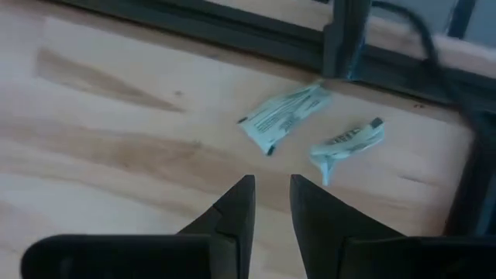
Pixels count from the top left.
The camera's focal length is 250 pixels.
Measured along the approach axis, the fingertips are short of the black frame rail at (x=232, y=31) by 0.073 metres.
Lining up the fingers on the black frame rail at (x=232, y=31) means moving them 0.021 metres to the left and 0.064 metres up.
